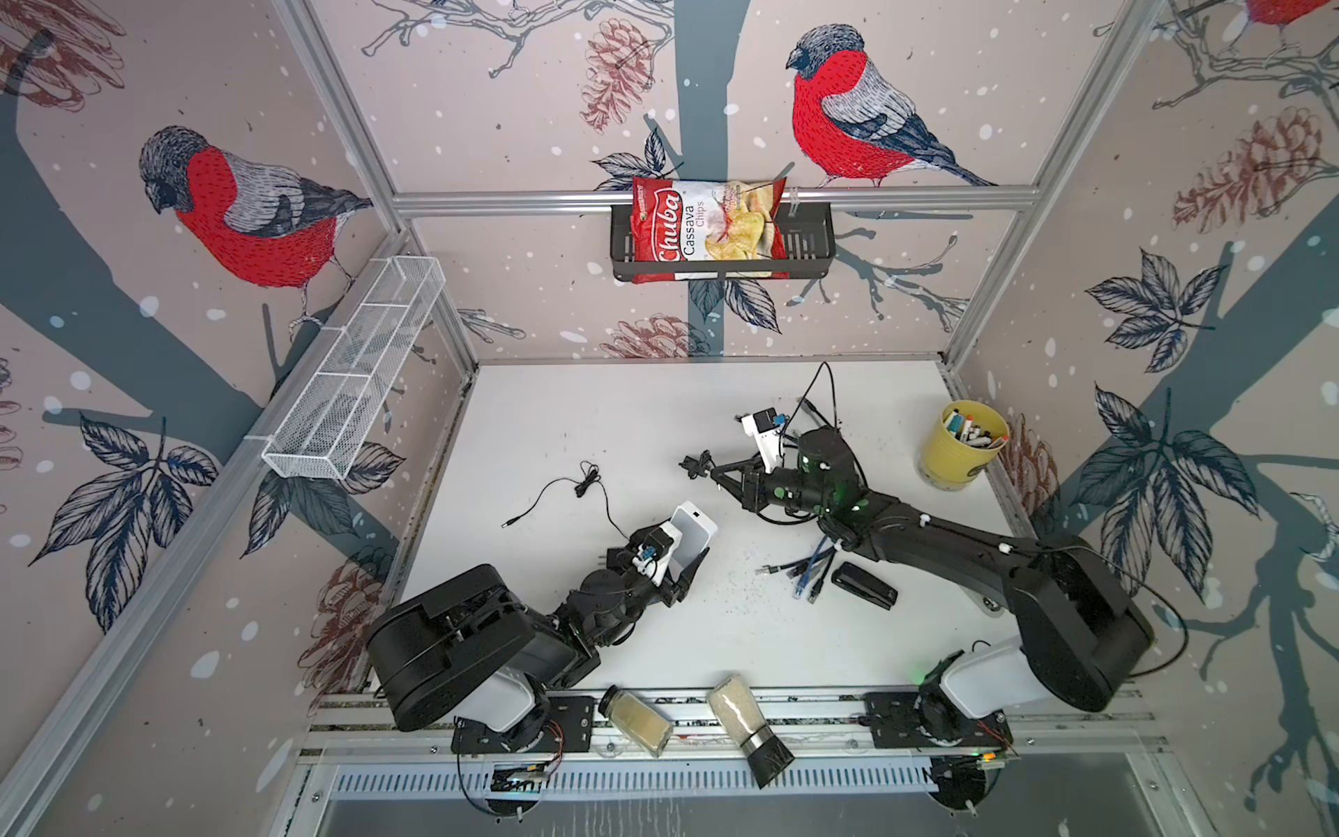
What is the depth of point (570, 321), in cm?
121.1
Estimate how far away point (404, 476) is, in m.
1.023
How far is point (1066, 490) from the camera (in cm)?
90.9
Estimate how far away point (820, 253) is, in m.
0.967
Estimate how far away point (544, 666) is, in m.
0.601
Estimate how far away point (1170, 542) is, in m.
0.715
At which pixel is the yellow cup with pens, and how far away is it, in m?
(966, 435), 0.937 m
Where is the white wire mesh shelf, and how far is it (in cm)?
(337, 405), 74.6 cm
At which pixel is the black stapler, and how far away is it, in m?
(850, 577), 0.856 m
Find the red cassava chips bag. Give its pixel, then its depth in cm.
(673, 219), 90.6 cm
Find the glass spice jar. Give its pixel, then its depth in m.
(653, 733), 0.702 m
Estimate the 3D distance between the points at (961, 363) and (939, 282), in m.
0.257
